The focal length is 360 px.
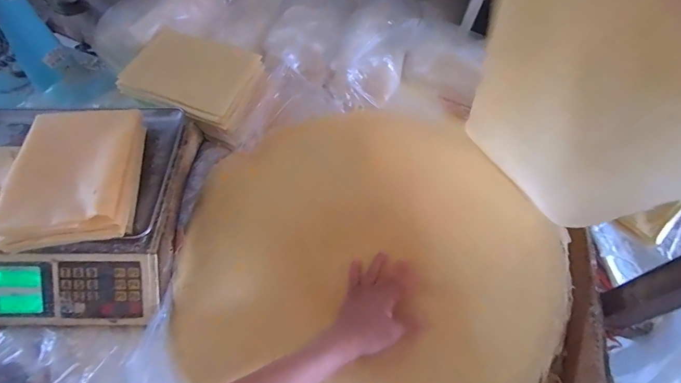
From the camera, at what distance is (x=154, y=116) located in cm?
56.3

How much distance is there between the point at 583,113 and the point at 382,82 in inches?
17.11

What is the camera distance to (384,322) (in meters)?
0.479

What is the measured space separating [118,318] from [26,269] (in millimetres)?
137

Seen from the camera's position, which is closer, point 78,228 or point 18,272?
point 78,228

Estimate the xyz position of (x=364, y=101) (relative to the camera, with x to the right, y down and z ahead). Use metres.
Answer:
(0.048, -0.184, 0.726)

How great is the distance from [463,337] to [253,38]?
663mm

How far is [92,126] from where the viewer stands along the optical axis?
1.615ft

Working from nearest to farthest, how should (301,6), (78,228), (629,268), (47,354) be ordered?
1. (78,228)
2. (47,354)
3. (629,268)
4. (301,6)

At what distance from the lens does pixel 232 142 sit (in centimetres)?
62.2

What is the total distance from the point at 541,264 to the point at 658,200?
170 mm

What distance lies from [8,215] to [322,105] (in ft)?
1.684

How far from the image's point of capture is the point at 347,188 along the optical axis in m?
0.684

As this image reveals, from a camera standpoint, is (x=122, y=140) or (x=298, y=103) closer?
(x=122, y=140)

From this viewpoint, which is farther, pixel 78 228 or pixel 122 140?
pixel 122 140

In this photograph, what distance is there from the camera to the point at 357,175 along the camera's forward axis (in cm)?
68.4

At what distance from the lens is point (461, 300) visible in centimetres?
52.5

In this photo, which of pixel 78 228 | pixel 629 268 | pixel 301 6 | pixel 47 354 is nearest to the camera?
pixel 78 228

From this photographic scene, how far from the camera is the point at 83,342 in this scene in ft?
1.529

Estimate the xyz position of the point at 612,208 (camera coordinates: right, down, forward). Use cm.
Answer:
(29.3, 1.8, 40.1)

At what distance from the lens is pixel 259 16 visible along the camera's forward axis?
0.740m

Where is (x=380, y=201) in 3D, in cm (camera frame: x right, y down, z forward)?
(7.4, 1.7, 67.7)

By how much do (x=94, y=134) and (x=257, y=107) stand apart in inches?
10.08
